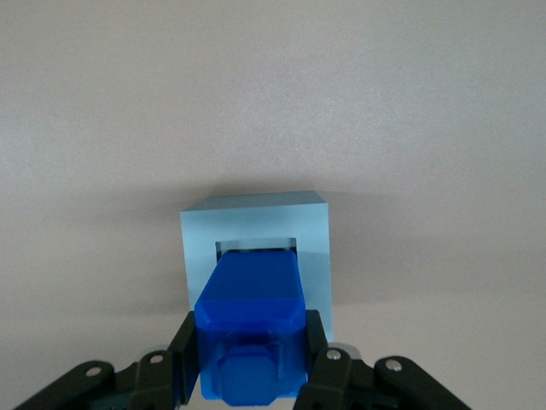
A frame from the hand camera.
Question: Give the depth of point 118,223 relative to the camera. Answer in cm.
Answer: Roughly 28.0 cm

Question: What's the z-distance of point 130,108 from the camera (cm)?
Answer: Roughly 26.6 cm

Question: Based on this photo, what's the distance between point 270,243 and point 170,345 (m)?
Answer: Roughly 0.095 m

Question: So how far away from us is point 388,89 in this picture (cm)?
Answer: Roughly 26.3 cm

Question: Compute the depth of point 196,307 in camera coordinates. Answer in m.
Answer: Roughly 0.136 m

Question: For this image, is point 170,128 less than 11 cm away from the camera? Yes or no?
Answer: No

